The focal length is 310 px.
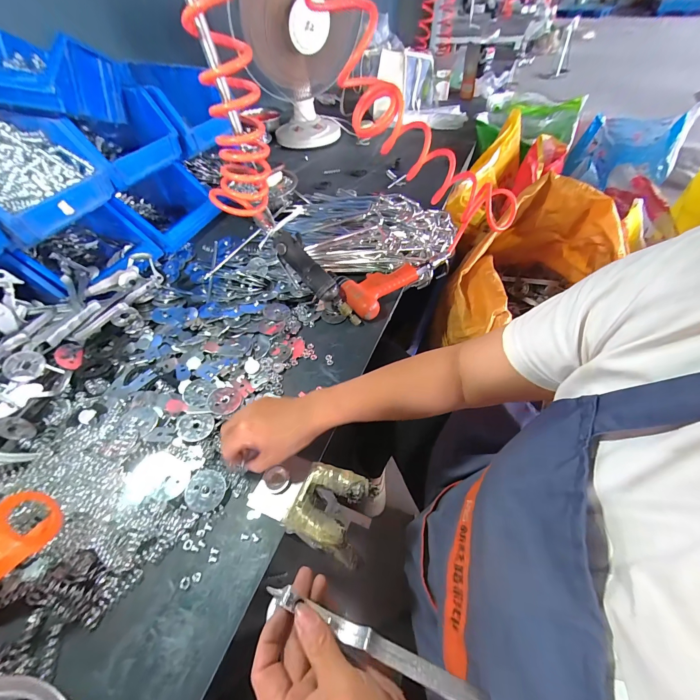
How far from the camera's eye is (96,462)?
38.1cm

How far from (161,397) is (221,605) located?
26.7 cm

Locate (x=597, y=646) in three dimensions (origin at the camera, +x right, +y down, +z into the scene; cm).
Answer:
(13.3, 15.9, 16.8)

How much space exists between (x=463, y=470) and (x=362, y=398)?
21.7 cm

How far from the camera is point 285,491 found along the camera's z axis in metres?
0.38

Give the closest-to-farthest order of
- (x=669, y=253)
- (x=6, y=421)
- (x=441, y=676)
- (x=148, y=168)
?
(x=669, y=253), (x=441, y=676), (x=6, y=421), (x=148, y=168)

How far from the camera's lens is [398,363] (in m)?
0.41

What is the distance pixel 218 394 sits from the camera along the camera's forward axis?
0.46m

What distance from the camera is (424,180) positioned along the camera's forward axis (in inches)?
34.64

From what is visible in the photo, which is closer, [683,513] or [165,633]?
[683,513]

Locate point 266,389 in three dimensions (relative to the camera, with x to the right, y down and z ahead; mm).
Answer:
(-129, 60, 483)

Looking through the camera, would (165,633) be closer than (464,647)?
No

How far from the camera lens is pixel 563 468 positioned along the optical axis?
21.8cm

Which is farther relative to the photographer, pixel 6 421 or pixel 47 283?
pixel 47 283

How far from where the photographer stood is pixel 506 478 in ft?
0.90

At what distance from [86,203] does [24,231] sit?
0.367 ft

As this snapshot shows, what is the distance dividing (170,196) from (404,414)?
856 millimetres

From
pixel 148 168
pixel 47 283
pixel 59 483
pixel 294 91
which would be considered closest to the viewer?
pixel 59 483

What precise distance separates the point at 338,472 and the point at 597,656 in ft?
0.81

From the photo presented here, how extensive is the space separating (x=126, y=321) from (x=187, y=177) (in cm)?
43.3

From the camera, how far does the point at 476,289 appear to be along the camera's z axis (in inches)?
25.84

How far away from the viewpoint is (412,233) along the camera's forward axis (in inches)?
24.71

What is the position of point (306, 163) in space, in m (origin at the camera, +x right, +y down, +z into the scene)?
(-0.144, -0.625, 1.050)
